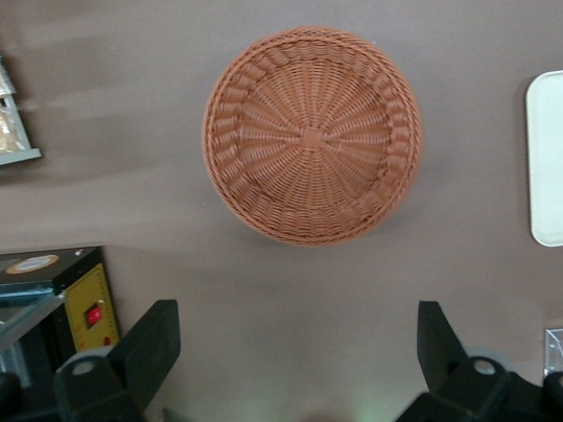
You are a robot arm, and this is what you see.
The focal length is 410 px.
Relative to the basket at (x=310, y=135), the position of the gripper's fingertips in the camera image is lower.
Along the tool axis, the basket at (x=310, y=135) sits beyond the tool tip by 433 millimeters.
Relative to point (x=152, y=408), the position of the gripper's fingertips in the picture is higher.
